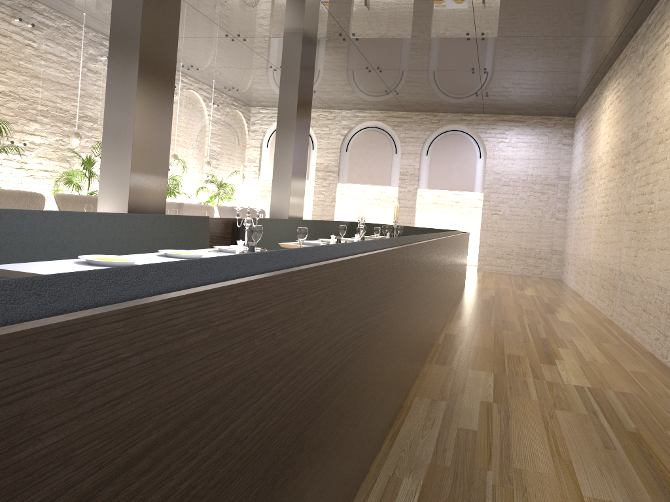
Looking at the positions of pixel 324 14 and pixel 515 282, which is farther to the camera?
pixel 515 282

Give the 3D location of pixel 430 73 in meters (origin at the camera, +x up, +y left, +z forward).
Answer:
(2.85, -1.77, 10.76)

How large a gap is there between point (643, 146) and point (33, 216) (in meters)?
6.44

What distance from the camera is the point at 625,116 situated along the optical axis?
314 inches

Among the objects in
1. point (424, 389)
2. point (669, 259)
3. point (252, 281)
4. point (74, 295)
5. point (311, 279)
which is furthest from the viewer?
point (669, 259)

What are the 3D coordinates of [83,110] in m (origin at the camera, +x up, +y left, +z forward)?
(1.91, 4.12, 9.50)

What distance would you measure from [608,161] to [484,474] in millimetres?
7591

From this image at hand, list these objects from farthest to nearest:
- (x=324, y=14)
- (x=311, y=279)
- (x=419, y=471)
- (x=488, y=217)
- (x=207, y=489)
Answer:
(x=488, y=217) > (x=324, y=14) > (x=419, y=471) > (x=311, y=279) > (x=207, y=489)

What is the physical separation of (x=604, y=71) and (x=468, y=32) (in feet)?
9.73

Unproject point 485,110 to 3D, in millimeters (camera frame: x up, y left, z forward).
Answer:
(2767, -3596, 13821)

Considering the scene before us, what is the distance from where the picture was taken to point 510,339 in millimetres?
5838

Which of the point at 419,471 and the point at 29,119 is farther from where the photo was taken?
the point at 29,119

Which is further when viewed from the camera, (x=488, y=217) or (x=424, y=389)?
(x=488, y=217)

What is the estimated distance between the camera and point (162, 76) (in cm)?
539

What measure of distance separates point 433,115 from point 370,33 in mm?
6226

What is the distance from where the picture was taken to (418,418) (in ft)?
10.8

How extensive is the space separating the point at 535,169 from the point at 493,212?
1407mm

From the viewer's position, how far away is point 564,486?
257 cm

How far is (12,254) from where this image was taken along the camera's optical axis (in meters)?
3.30

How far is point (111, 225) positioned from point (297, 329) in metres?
3.11

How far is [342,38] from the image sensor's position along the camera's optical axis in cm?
903

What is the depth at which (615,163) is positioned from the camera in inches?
331

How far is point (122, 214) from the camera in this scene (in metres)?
4.26
